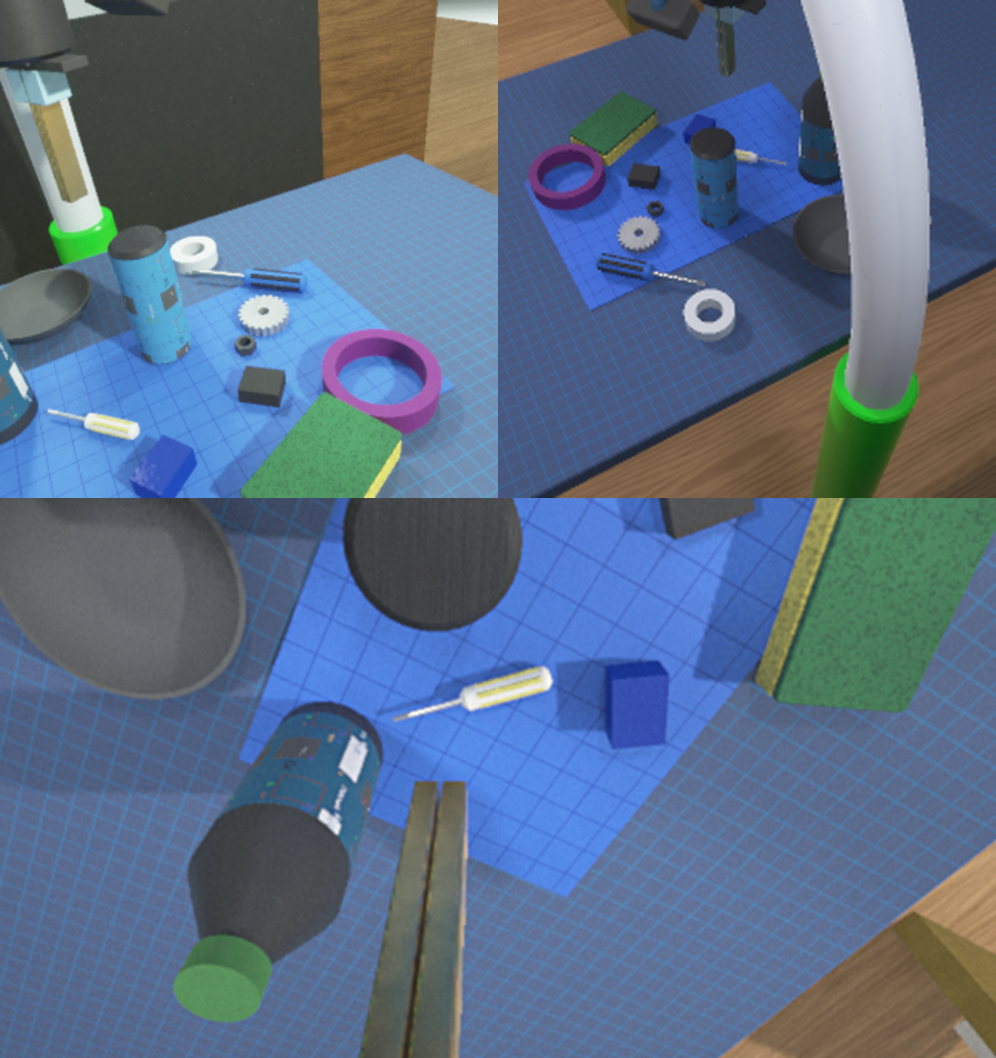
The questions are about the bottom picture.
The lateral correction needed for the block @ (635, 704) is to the right.
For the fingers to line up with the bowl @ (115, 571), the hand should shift 18.2 centimetres left.
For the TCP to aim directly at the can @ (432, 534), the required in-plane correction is 0.5 centimetres left and 5.1 centimetres up.
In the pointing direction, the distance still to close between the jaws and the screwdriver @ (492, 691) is 18.6 centimetres.
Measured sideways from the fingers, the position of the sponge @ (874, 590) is 19.3 centimetres right.
